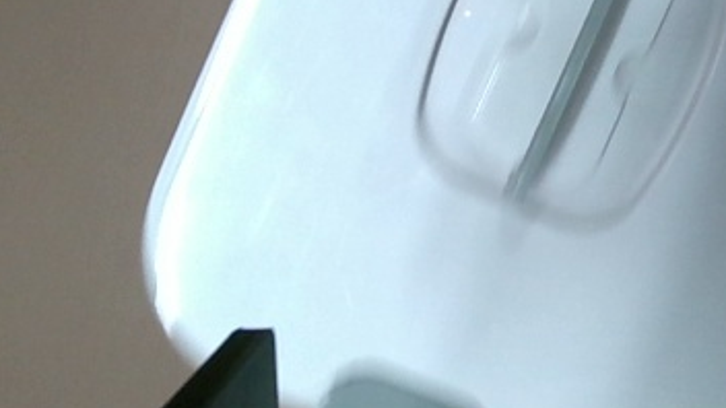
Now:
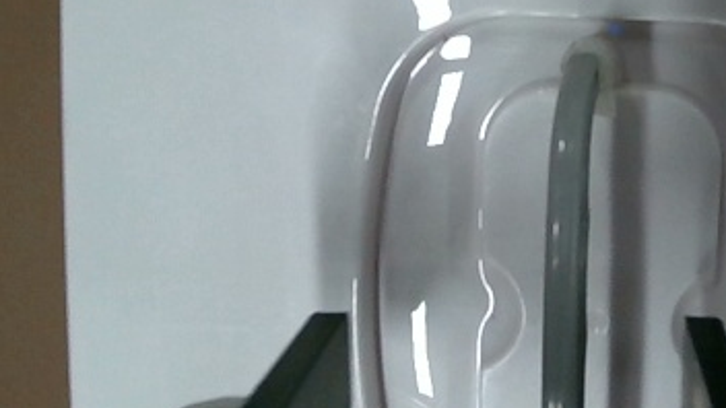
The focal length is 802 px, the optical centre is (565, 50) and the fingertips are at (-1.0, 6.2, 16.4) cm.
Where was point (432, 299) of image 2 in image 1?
[489, 5]
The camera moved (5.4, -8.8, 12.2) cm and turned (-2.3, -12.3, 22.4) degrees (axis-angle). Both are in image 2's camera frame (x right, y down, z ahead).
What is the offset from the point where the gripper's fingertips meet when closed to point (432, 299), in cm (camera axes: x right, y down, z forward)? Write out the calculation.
Match in image 1: (489, 5)
Lens distortion: small
Without the rotation = (489, 5) rotated by (2.3, 12.3, -22.4) degrees = (640, -28)
Parallax in y = -28 − 299 = -327 px
Pixels from centre = -28 − 50 = -78 px
Depth = (focal length × move down − pixels from centre × move ahead) ÷ parallax = (802 × (-8.8) − (-78) × 12.2) ÷ (-327) = (-7057.6 − (-951.6)) ÷ (-327) = -6106 ÷ (-327) = 18.7 cm
Right of the camera = (x − centre x) × depth ÷ focal length = (432 − 565) × 18.7 ÷ 802 = -3.1 cm
Down from the camera = (y − centre y) × depth ÷ focal length = (299 − 50) × 18.7 ÷ 802 = 5.8 cm
Offset = (right, down, depth) − fingertips = (-3.1, 5.8, 18.7) − (-1.0, 6.2, 16.4) = (-2.1, -0.4, 2.3) cm
Would closing now pinch that exact spot? no
